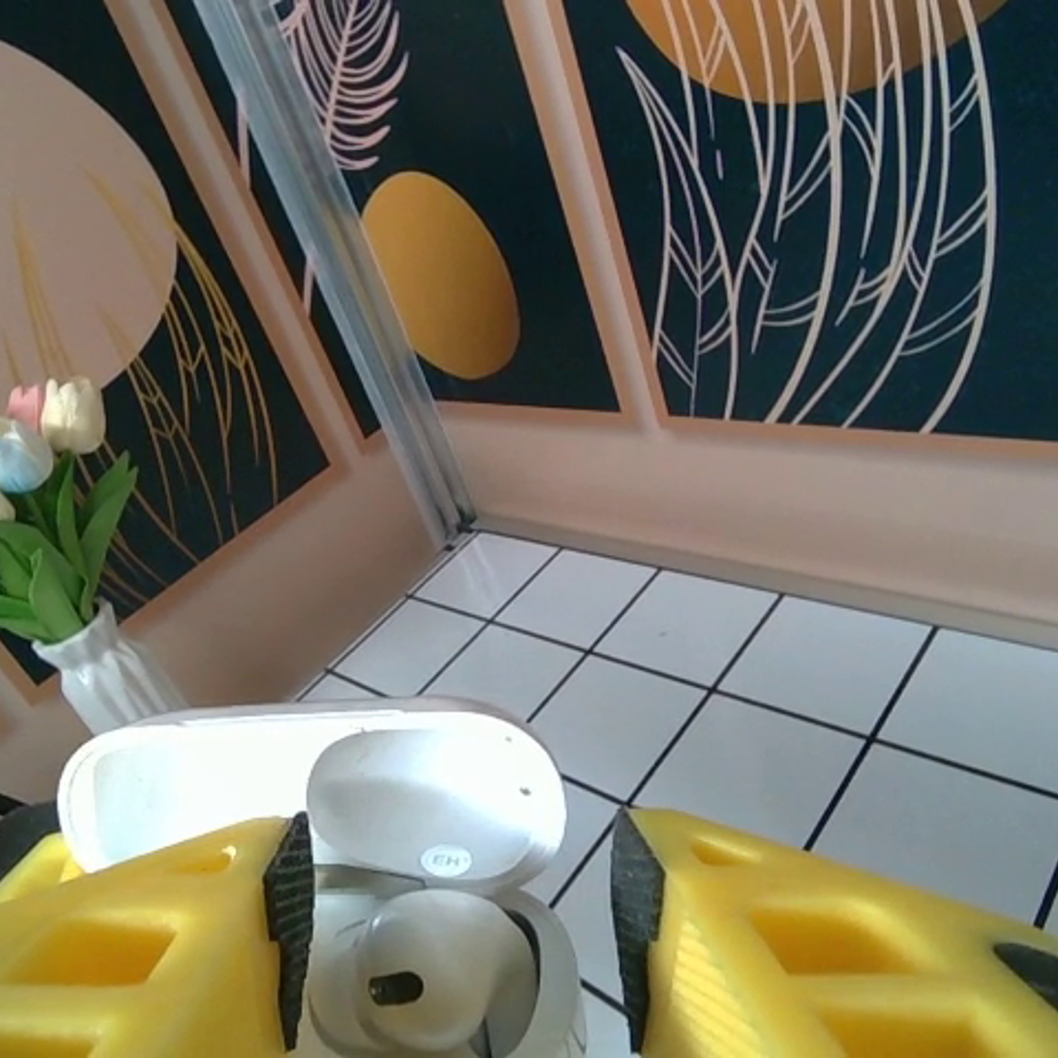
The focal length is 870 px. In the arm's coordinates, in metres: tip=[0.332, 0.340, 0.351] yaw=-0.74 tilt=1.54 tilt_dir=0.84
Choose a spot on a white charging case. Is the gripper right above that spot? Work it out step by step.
White charging case: at (446, 799)
Spot straight below the gripper: (468, 872)
Gap right in the picture ≈ 0.000 m
Gap up in the picture ≈ 0.006 m
Picture right, in the arm's axes = (cos(yaw), sin(yaw)) = (cos(-0.74), sin(-0.74)) = (0.738, -0.674)
Picture up, in the arm's axes = (-sin(yaw), cos(yaw)) = (0.674, 0.738)
Move = gap right × picture right + gap up × picture up = 0.000 × (0.738, -0.674) + 0.006 × (0.674, 0.738) = (0.004, 0.004) m
Goal = tip + move = (0.332, 0.340) + (0.004, 0.004) = (0.336, 0.344) m
Distance to move = √(0.004² + 0.004²) = 0.006 m
Lined up (within 0.02 m)? 0.006 < 0.02, so yes
